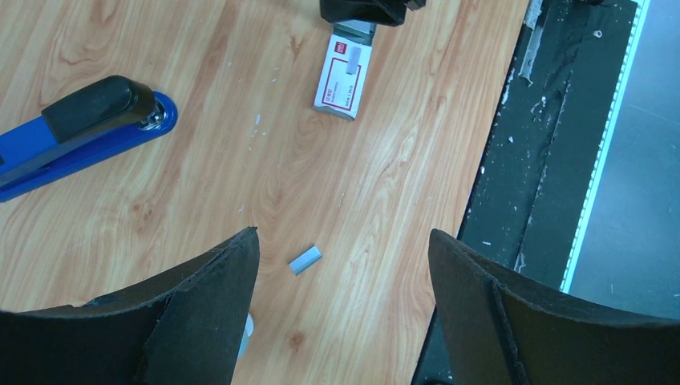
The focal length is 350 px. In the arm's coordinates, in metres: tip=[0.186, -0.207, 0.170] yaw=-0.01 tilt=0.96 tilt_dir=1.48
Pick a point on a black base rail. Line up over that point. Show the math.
Black base rail: pixel (554, 144)
Where the gripper would land: (320, 225)
Error right in the image ≈ 0.234 m
Error up in the image ≈ 0.085 m
Image right, in the arm's axes = (cos(yaw), sin(yaw)) = (cos(-0.01), sin(-0.01)) = (1.000, -0.010)
Image up, in the arm's axes = (-sin(yaw), cos(yaw)) = (0.010, 1.000)
Move = error right × image right + error up × image up = 0.234 × (1.000, -0.010) + 0.085 × (0.010, 1.000) = (0.235, 0.083) m
New position = tip + move = (0.186, -0.207) + (0.235, 0.083) = (0.421, -0.124) m
Distance to move = √(0.235² + 0.083²) = 0.249 m
Lined up already (within 0.02 m)? 0.249 ≥ 0.02, so no
